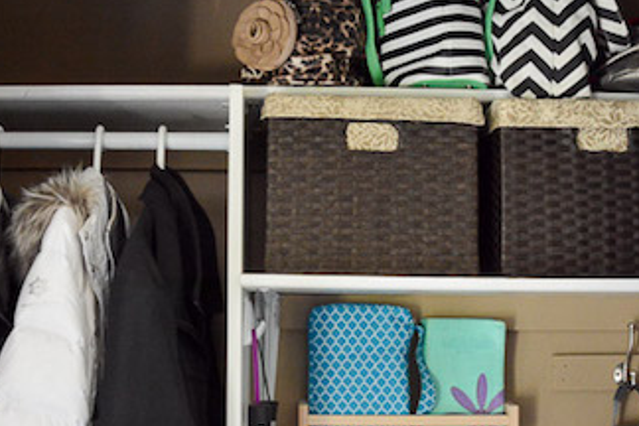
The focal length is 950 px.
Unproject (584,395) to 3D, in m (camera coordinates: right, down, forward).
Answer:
(0.57, 0.40, 2.10)

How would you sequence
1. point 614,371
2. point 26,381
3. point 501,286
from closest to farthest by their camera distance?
point 26,381
point 501,286
point 614,371

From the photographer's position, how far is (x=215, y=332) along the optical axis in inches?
81.0

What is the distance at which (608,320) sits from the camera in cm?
211

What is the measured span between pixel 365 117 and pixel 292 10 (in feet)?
0.84

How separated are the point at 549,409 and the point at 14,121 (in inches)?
51.2

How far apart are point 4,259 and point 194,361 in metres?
0.38

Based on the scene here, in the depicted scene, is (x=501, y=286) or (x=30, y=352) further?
(x=501, y=286)

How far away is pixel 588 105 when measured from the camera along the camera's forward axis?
5.77ft

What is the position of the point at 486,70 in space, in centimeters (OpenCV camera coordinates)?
(32, -27, 185)

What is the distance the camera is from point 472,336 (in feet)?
6.68

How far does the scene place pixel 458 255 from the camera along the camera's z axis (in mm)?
1729

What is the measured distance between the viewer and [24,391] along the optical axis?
56.1 inches

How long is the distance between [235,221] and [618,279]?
2.25 feet

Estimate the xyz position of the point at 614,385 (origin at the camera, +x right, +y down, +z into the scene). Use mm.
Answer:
(638, 375, 2101)

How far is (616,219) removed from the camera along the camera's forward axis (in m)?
1.75

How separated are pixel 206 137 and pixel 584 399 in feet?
3.30

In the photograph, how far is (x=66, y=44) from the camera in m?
2.12

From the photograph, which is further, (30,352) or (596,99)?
(596,99)

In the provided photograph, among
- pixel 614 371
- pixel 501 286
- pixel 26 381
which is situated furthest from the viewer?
pixel 614 371

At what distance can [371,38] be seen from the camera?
6.16 ft

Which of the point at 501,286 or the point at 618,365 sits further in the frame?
the point at 618,365

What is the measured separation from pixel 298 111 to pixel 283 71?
0.12 meters
